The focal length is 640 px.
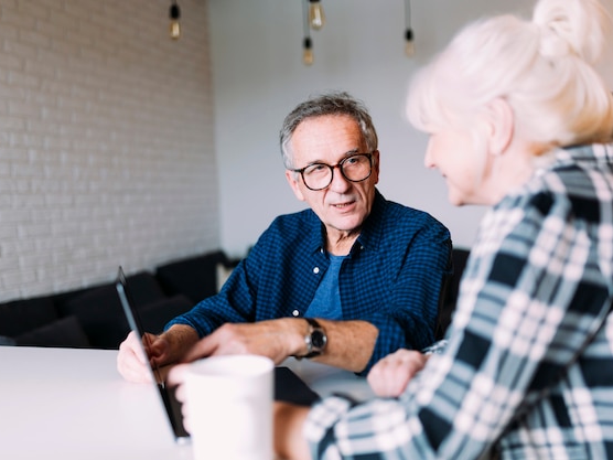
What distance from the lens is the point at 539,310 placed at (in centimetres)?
61

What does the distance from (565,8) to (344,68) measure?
3.77 meters

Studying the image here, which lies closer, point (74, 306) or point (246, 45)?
point (74, 306)

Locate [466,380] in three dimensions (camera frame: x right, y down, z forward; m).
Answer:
(0.15, 0.14, 0.61)

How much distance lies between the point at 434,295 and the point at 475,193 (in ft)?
1.84

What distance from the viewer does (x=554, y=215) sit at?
2.02 feet

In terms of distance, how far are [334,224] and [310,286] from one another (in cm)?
16

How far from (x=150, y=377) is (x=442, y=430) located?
62 centimetres

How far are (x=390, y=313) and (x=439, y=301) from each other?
14cm

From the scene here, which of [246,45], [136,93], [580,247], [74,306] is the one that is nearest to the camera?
[580,247]

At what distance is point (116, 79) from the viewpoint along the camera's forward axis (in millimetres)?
3631

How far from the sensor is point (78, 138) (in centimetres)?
327

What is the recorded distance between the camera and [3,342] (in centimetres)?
169

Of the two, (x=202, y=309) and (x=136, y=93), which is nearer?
(x=202, y=309)

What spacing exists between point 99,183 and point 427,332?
2655 mm

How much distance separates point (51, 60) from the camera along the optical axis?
310 cm

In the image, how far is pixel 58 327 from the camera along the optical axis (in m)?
2.61

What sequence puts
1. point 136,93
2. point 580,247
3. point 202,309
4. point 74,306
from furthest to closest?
point 136,93
point 74,306
point 202,309
point 580,247

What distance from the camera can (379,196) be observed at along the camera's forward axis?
1.56m

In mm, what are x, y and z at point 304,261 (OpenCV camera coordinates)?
(-4, 79, 1571)

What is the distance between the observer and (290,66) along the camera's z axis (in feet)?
15.1

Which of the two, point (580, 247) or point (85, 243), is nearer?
point (580, 247)

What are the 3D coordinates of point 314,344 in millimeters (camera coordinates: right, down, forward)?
(12, 169, 941)
